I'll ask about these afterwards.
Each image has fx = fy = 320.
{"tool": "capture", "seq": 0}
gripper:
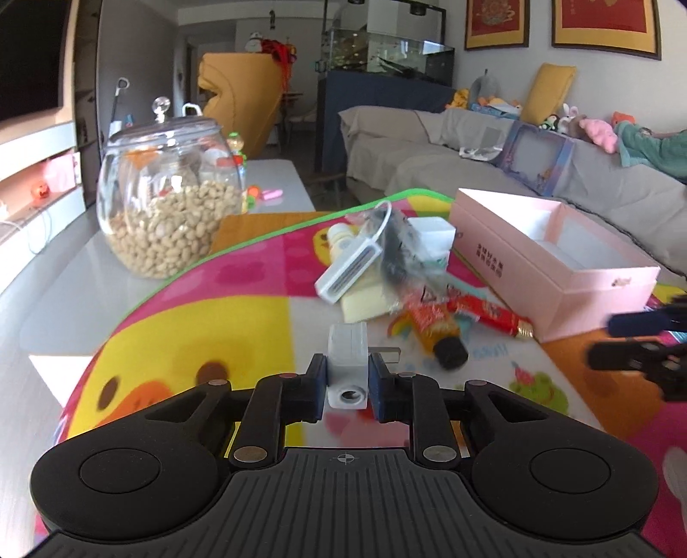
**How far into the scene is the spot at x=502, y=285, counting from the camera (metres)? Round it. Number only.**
0.28

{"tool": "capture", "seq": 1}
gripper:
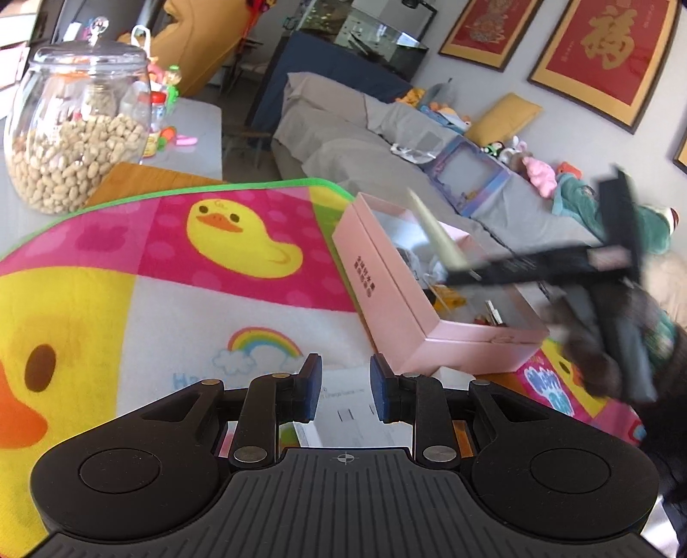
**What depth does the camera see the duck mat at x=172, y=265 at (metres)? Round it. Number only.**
0.23

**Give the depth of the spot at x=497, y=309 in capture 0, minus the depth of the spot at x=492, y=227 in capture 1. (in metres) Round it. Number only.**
-0.98

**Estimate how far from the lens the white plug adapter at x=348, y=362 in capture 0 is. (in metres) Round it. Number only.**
0.13

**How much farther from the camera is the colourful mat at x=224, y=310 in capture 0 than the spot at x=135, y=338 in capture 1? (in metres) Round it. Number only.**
0.07

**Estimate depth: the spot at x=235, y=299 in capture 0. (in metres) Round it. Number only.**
0.25

